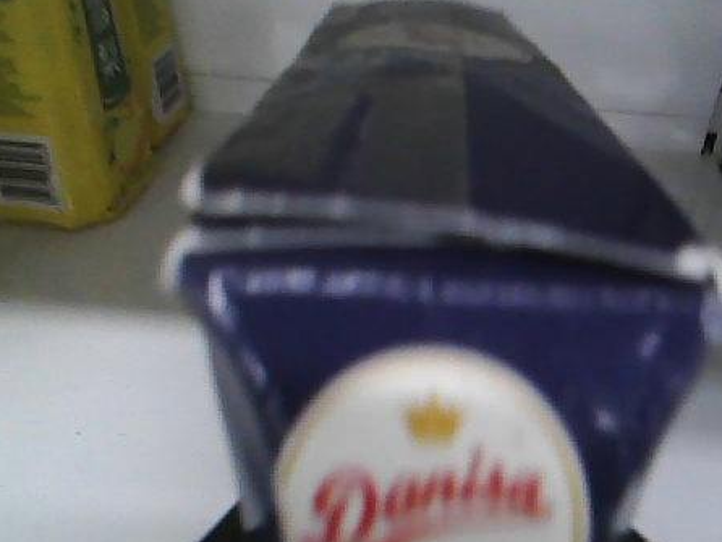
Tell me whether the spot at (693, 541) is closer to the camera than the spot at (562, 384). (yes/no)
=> no
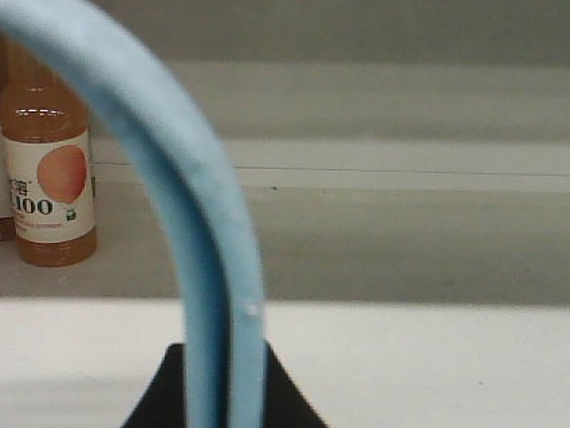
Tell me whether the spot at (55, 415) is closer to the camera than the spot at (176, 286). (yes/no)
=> yes
